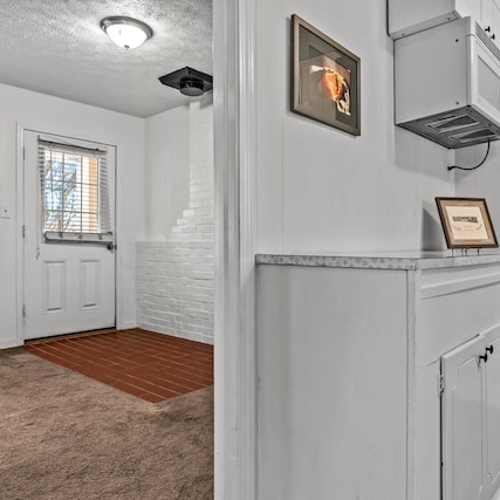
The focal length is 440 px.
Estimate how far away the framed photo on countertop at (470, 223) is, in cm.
190.9
